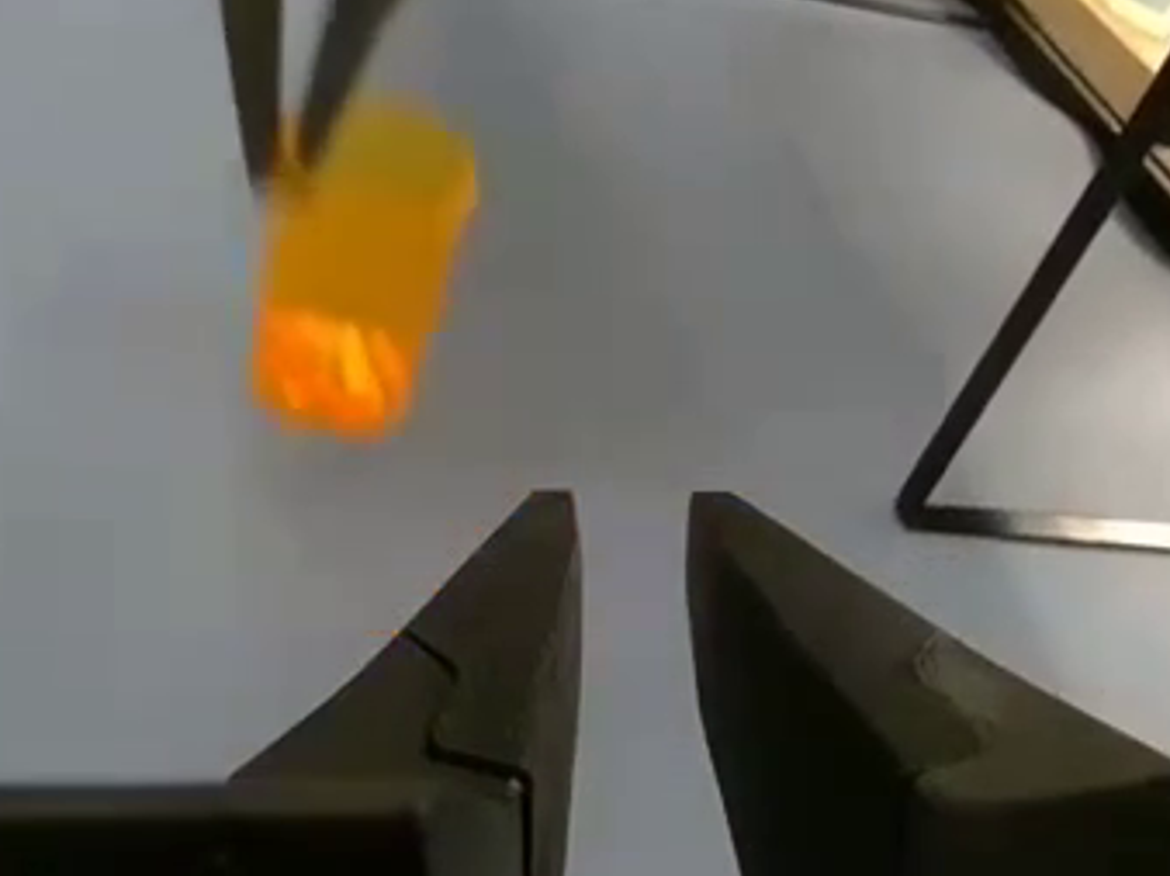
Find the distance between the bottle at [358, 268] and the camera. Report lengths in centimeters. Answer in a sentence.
The range from the camera to the bottle at [358, 268] is 24cm.
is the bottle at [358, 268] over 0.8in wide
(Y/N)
Y
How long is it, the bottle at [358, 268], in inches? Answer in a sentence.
Physically, the bottle at [358, 268] is about 3in in length.
